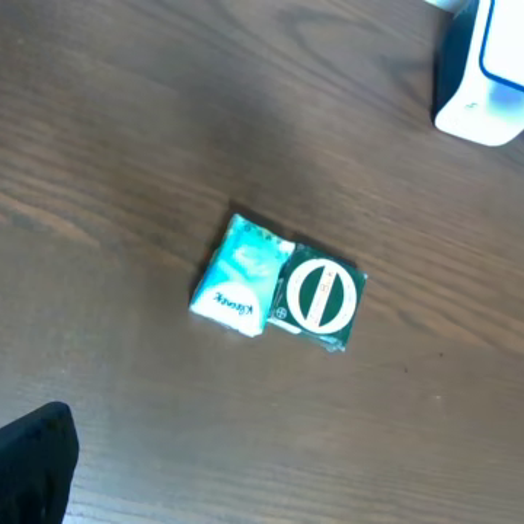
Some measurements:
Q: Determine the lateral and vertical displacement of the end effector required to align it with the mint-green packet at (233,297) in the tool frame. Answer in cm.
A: In the gripper's own frame, pointing the fingers straight at the mint-green packet at (233,297) calls for a shift of 4.7 cm left and 9.3 cm down.
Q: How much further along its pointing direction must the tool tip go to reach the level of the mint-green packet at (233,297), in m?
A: Measured along the approach axis, the fingertips are short of the mint-green packet at (233,297) by 0.212 m.
